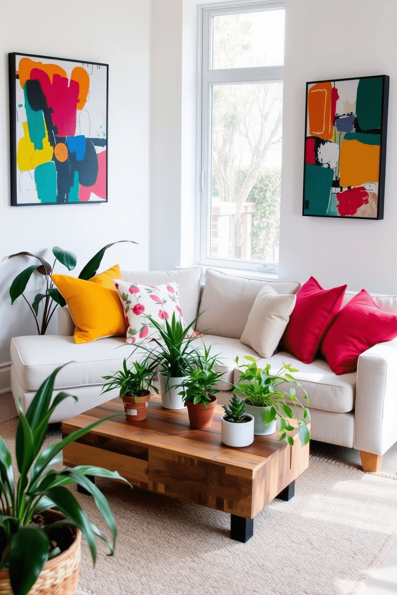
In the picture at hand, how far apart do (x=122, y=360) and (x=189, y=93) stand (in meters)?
2.35

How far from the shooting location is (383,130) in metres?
4.16

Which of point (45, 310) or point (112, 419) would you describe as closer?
point (112, 419)

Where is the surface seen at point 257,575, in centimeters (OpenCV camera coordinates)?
(21, 98, 250)

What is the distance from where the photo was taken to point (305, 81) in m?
4.49

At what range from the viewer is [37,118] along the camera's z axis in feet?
14.3

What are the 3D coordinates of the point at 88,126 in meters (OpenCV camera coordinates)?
(-0.75, -1.16, 4.73)

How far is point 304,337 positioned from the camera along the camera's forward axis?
3.72 meters

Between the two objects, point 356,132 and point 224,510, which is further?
point 356,132

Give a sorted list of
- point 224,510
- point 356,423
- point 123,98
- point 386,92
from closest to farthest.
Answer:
point 224,510 → point 356,423 → point 386,92 → point 123,98

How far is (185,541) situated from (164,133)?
10.9 ft

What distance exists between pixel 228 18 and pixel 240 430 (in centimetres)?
341

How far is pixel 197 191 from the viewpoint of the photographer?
17.5ft

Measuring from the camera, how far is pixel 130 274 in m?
4.37

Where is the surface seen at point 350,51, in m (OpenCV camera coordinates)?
(0.94, -1.52, 4.29)

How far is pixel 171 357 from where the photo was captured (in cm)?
304

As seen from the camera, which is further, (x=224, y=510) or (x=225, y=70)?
(x=225, y=70)

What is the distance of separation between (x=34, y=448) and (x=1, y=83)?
9.88ft

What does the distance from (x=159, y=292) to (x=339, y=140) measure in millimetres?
1478

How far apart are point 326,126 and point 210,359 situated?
73.5 inches

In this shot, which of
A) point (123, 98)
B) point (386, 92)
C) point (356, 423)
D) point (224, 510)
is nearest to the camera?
point (224, 510)

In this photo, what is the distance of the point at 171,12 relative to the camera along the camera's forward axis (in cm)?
502

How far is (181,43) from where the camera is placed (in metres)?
5.01
